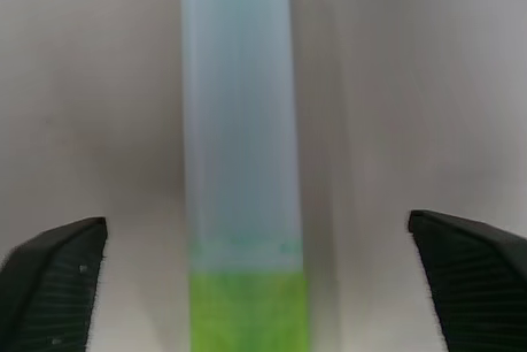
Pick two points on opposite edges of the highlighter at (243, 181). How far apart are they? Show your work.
Actual size ≈ 2.3 cm
Edges: (185, 184), (297, 180)
Size in pixels = √((297 − 185)² + (184 − 180)²) = 112 px
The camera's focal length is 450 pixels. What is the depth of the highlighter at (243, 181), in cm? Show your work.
Distance from the camera = focal length × actual size ÷ size in pixels = 450 × 2.3 ÷ 112 = 9.2 cm
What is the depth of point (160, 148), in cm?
10.6
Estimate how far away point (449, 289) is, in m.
0.083
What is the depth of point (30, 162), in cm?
11.0
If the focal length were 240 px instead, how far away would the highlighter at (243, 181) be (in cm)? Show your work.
Distance from the camera = focal length × actual size ÷ size in pixels = 240 × 2.3 ÷ 112 = 4.9 cm
